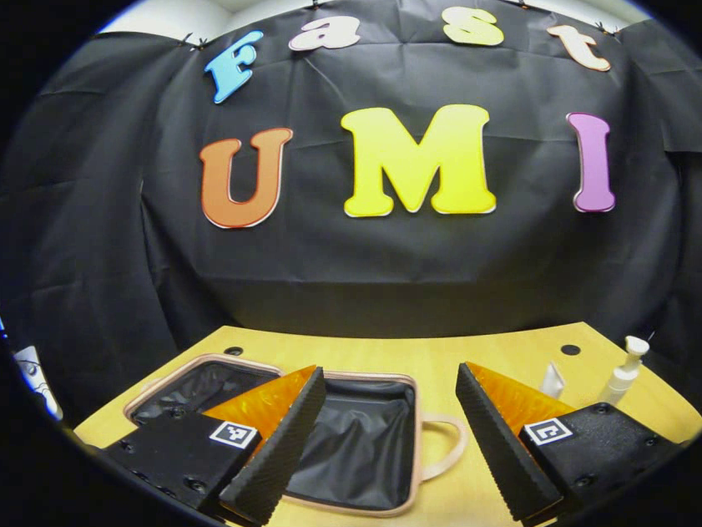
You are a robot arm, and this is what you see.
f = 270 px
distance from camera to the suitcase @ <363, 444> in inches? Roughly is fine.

It's about 11 inches away.

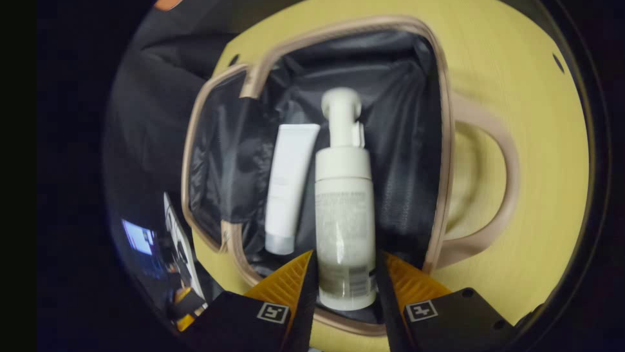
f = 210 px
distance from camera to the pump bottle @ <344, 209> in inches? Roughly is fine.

It's about 5 inches away.

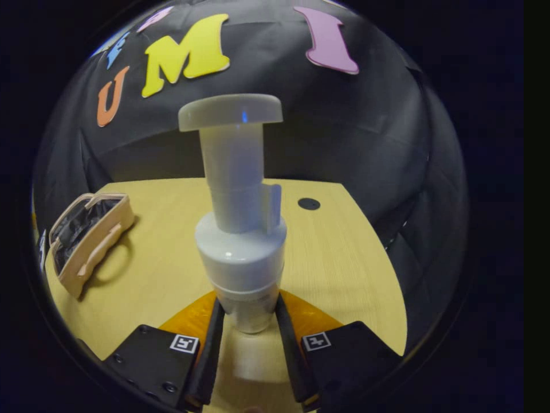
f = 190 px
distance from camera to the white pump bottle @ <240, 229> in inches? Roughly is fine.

It's about 3 inches away.

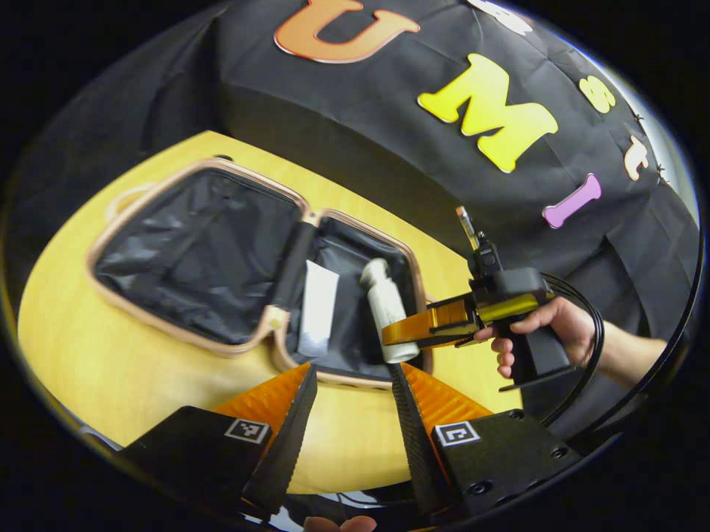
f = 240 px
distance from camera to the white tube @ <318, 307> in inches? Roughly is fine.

It's about 12 inches away.

